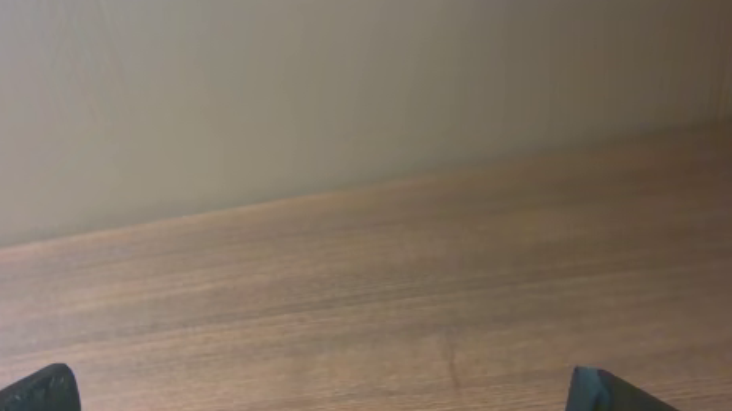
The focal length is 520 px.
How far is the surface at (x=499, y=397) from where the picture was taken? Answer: 324 mm.
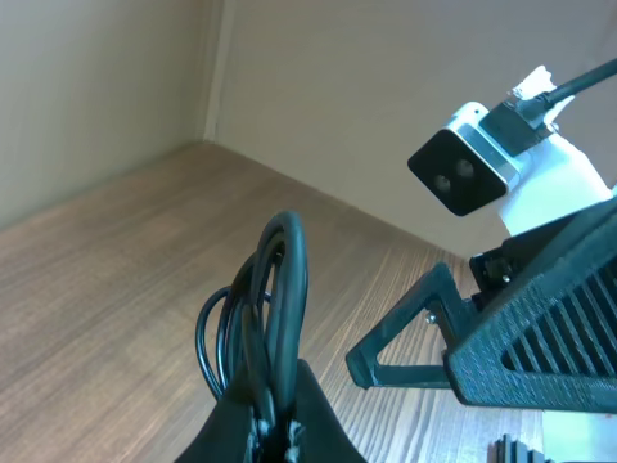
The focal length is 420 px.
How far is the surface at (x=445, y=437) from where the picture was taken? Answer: 527 mm.
